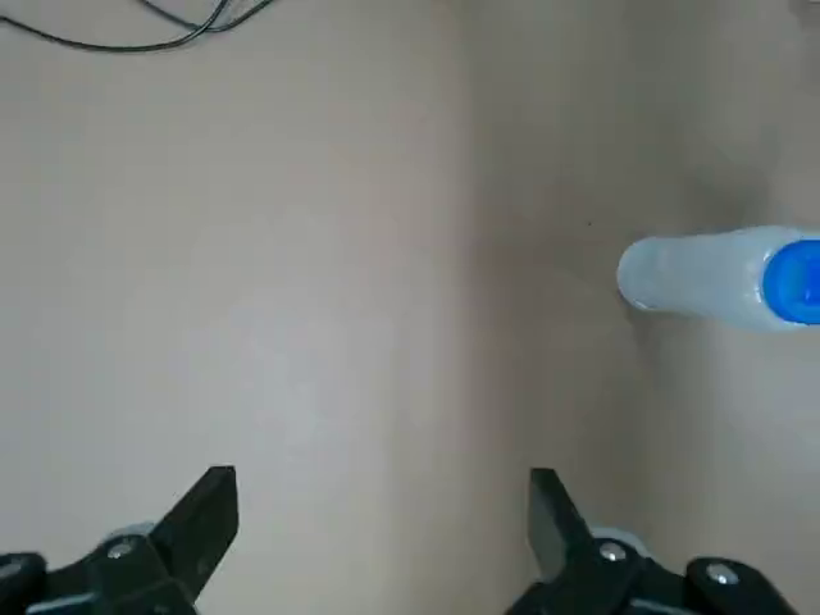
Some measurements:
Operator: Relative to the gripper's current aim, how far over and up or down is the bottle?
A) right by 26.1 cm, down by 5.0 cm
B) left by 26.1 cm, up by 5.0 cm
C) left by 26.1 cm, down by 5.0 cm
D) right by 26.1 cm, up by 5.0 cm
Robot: D) right by 26.1 cm, up by 5.0 cm
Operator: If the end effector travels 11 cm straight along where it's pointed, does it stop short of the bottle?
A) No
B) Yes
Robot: B) Yes
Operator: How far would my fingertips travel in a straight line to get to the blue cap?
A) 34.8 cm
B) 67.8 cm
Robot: A) 34.8 cm
